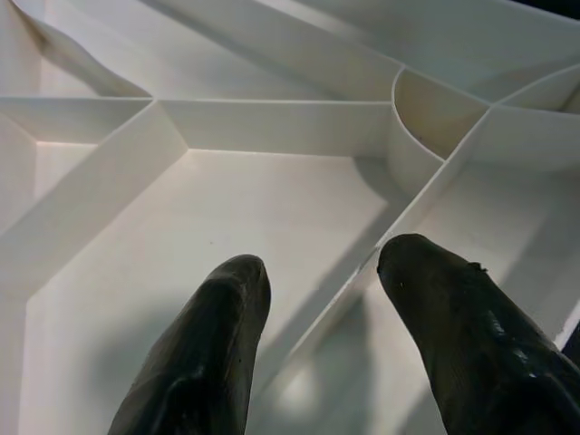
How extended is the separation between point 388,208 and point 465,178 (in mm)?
32

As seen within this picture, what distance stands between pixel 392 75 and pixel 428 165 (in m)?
0.047

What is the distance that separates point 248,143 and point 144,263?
76mm

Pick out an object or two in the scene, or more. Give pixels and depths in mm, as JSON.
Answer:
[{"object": "ribs", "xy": [272, 128], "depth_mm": 173}]

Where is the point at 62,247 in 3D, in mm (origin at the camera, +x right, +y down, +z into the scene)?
(-108, 13, 171)

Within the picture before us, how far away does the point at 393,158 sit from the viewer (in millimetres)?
157

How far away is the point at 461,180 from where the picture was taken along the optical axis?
14.3cm

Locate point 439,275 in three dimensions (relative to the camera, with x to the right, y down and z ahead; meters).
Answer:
(0.031, 0.012, 0.077)

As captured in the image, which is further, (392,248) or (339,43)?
(339,43)

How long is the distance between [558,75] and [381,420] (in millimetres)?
134

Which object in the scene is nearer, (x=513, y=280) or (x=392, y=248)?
(x=392, y=248)

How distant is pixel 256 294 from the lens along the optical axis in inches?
3.30

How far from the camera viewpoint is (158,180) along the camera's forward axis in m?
0.195

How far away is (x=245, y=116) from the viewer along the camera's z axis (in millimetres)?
173

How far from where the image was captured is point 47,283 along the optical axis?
168 millimetres

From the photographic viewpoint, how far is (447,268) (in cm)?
7.6

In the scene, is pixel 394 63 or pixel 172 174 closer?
pixel 394 63

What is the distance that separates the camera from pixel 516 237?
0.431ft
